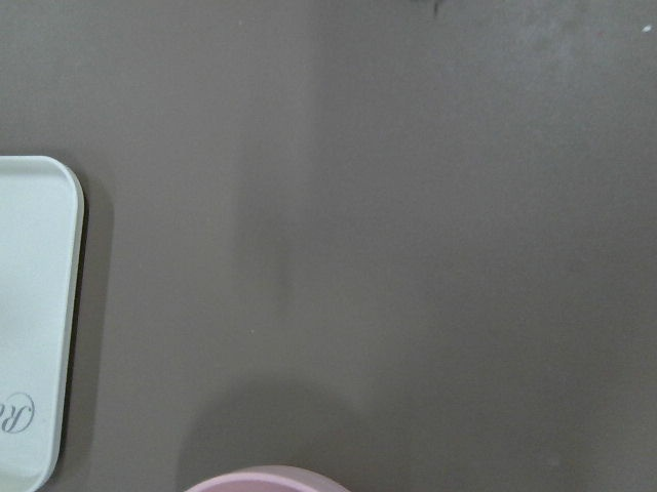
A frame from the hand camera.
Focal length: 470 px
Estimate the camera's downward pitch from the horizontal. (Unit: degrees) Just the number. 73
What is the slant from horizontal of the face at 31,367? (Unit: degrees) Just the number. 1
